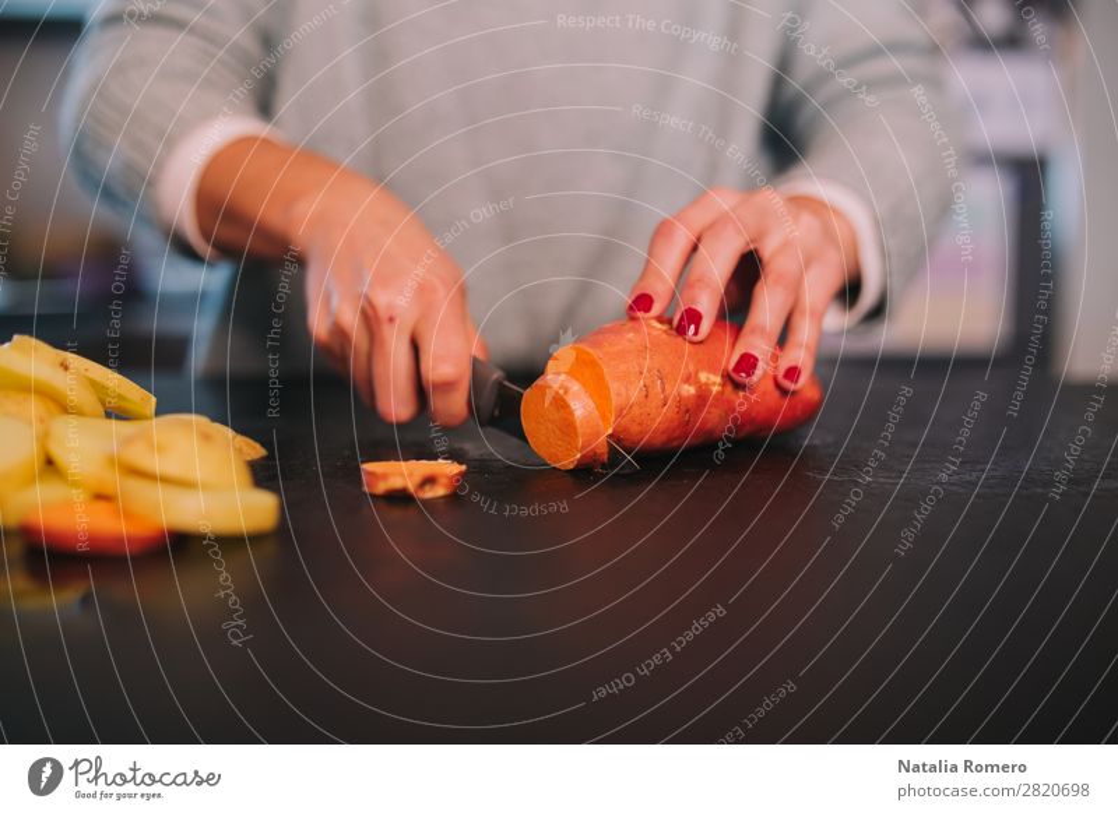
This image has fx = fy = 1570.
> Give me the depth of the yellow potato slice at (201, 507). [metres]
0.702 m
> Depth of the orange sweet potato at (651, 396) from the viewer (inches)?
31.7 in
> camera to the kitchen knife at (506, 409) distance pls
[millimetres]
876 mm
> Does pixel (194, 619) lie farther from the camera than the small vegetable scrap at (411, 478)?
No
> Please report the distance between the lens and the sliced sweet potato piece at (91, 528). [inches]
27.2 in
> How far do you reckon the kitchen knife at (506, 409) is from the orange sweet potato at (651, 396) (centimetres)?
10.5 cm
